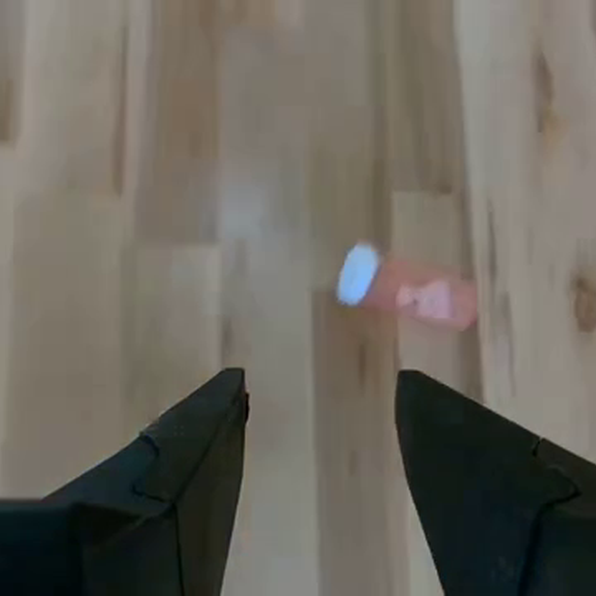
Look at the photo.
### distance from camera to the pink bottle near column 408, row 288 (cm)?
26.5

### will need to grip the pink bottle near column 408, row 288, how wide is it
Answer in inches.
1.0

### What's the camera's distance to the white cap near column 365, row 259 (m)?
0.240

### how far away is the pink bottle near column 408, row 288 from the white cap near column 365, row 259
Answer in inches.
1.5

